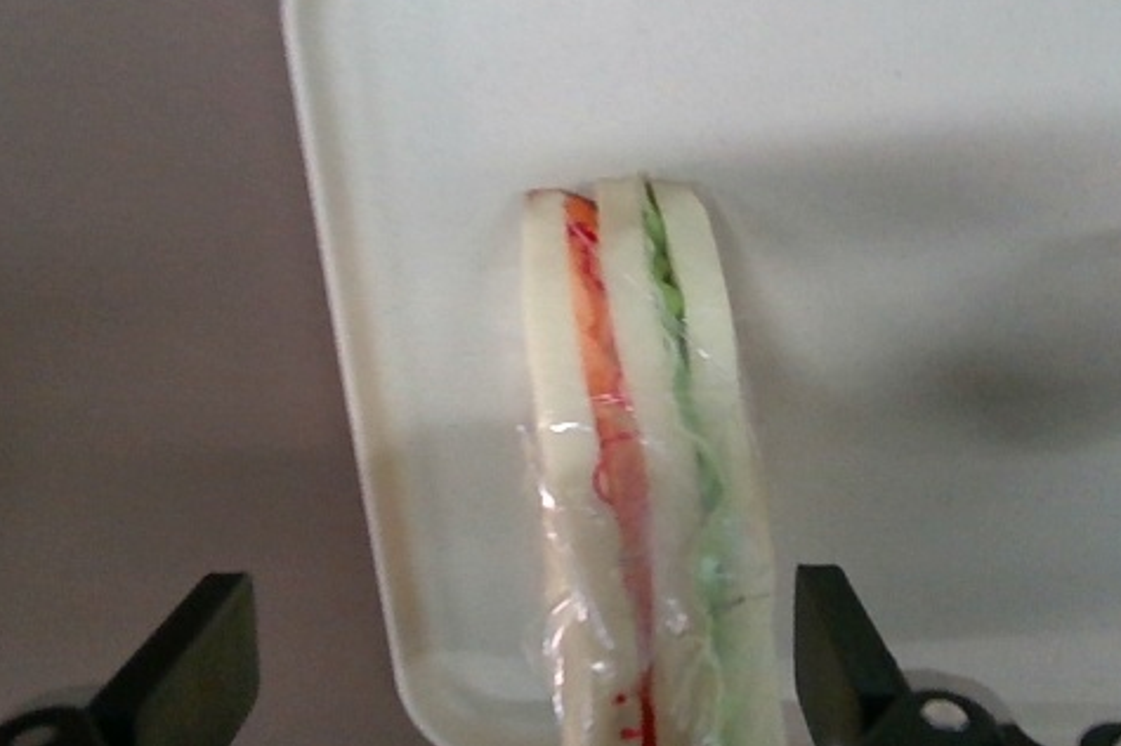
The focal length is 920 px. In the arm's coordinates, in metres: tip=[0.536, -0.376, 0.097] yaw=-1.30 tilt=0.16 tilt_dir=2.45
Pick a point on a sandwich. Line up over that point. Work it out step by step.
Sandwich: at (652, 494)
Spot straight below the gripper: (543, 473)
Offset right in the image ≈ 0.023 m
Offset up in the image ≈ -0.001 m
Image right, in the arm's axes = (cos(yaw), sin(yaw)) = (cos(-1.30), sin(-1.30)) = (0.267, -0.964)
Image up, in the arm's axes = (-sin(yaw), cos(yaw)) = (0.964, 0.267)
Move = offset right · image right + offset up · image up = 0.023 · (0.267, -0.964) + (-0.001) · (0.964, 0.267) = (0.005, -0.022) m
Goal = tip + move = (0.536, -0.376) + (0.005, -0.022) = (0.541, -0.398) m
Length of the move = √(0.005² + (-0.022)²) = 0.023 m
Lined up to begin with (within 0.02 m)? 0.023 ≥ 0.02, so no
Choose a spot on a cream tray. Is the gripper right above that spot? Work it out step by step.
Cream tray: at (959, 22)
Spot straight below the gripper: (543, 473)
Offset right in the image ≈ 0.093 m
Offset up in the image ≈ 0.088 m
Image right, in the arm's axes = (cos(yaw), sin(yaw)) = (cos(-1.30), sin(-1.30)) = (0.267, -0.964)
Image up, in the arm's axes = (-sin(yaw), cos(yaw)) = (0.964, 0.267)
Move = offset right · image right + offset up · image up = 0.093 · (0.267, -0.964) + 0.088 · (0.964, 0.267) = (0.110, -0.066) m
Goal = tip + move = (0.536, -0.376) + (0.110, -0.066) = (0.646, -0.442) m
Length of the move = √(0.110² + (-0.066)²) = 0.128 m
Lined up (within 0.02 m)? 0.128 ≥ 0.02, so no
